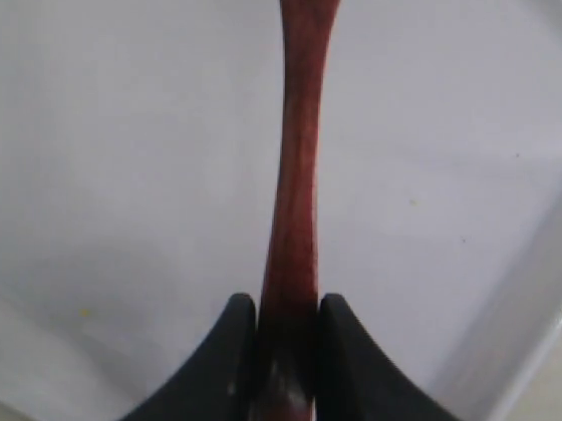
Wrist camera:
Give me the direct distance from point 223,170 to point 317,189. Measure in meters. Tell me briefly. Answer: Point 317,189 lies at a distance from point 223,170 of about 0.029 m.
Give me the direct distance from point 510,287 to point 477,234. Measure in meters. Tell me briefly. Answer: Point 477,234 lies at a distance from point 510,287 of about 0.022 m.
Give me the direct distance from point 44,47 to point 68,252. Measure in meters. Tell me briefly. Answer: Point 68,252 lies at a distance from point 44,47 of about 0.052 m.
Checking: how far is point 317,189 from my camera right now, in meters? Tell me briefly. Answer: The camera sees point 317,189 at a depth of 0.146 m.
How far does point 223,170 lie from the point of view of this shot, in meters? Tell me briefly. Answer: Point 223,170 lies at roughly 0.139 m from the camera.
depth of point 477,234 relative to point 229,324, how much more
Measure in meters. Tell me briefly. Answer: Behind point 229,324, at a greater camera distance, sits point 477,234, by 0.062 m.
